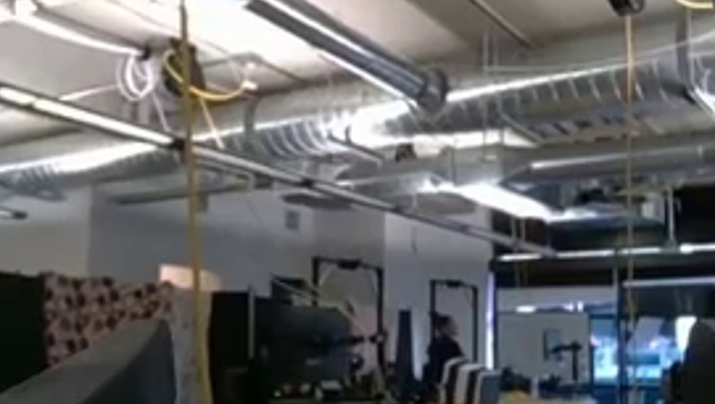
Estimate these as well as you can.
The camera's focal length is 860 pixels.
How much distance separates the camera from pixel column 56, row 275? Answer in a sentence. From where the picture was taken, pixel column 56, row 275 is about 16.6 ft away.
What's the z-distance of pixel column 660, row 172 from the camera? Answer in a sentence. Measured from the camera, pixel column 660, row 172 is 15.8 ft away.
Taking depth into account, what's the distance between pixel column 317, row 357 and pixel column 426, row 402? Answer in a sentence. The straight-line distance between pixel column 317, row 357 and pixel column 426, row 402 is 2.5 ft.
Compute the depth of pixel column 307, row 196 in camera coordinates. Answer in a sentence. The distance between the lens and pixel column 307, row 196 is 17.1 ft.
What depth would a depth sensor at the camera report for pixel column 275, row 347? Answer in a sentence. The distance from the camera to pixel column 275, row 347 is 13.5 ft.
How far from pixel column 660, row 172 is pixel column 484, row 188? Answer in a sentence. The direct distance between pixel column 484, row 188 and pixel column 660, row 172 works out to 3.3 ft.
